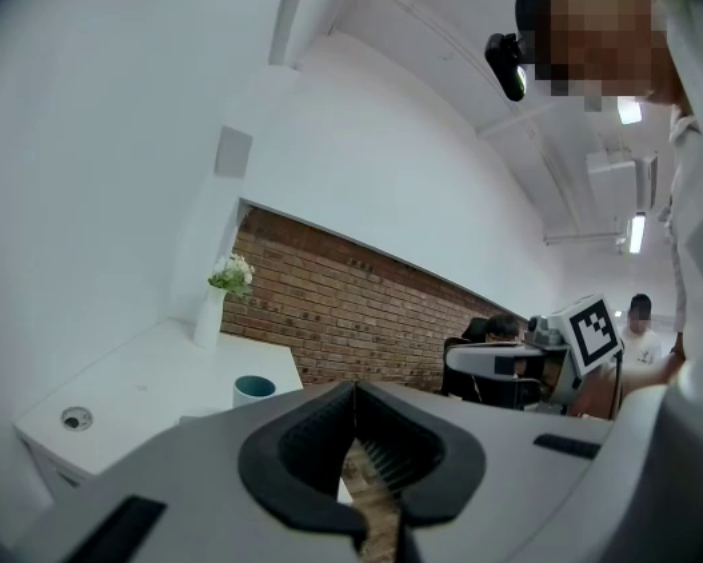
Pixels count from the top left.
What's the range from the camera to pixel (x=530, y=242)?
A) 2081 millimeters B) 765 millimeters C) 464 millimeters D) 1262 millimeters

A

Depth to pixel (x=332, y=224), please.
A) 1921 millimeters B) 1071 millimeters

B

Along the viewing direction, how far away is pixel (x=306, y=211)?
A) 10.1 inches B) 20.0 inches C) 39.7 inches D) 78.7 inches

C

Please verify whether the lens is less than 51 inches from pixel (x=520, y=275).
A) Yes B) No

B

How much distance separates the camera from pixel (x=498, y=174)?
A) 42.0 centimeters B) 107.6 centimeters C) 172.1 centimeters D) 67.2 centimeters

C

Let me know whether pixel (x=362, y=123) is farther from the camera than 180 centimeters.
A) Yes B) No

B

